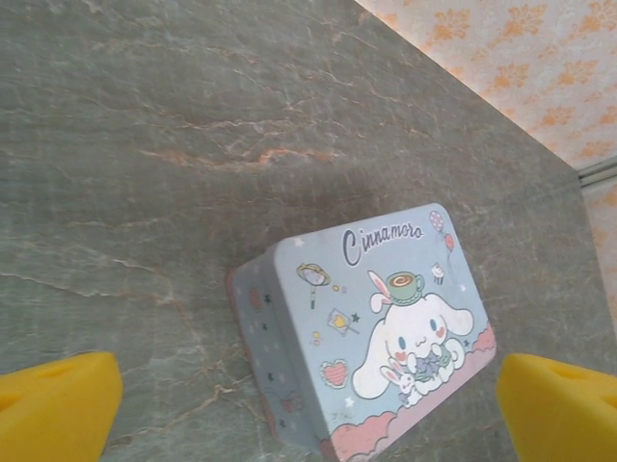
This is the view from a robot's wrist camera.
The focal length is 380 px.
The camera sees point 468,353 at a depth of 27.2 cm.
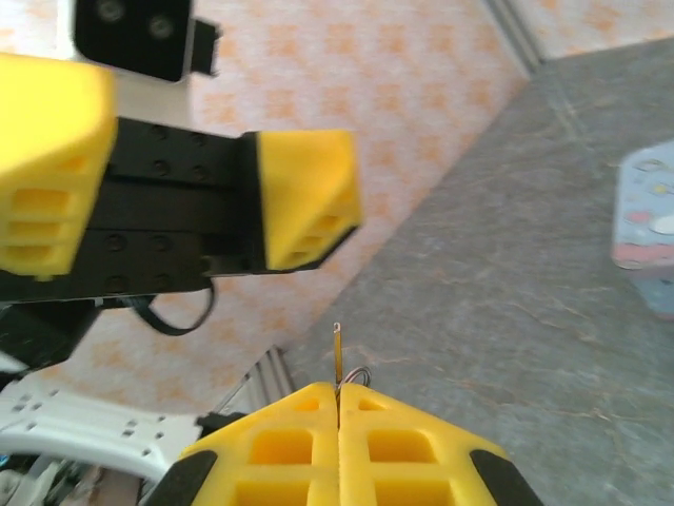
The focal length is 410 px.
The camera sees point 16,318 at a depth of 22.5 cm.
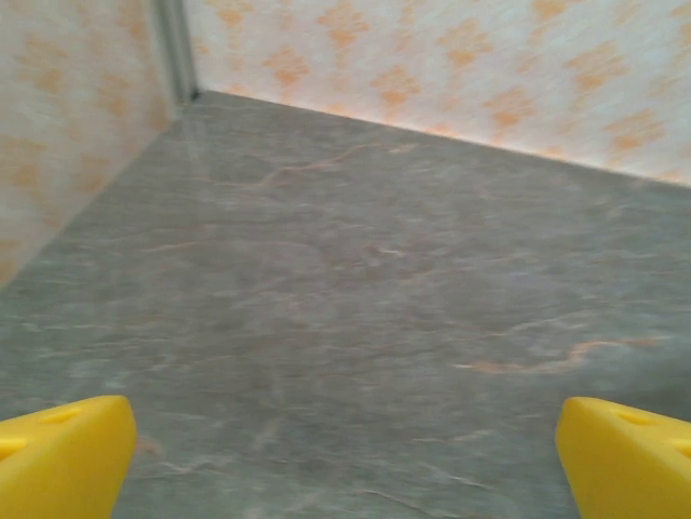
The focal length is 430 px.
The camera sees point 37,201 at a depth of 41.4 cm.
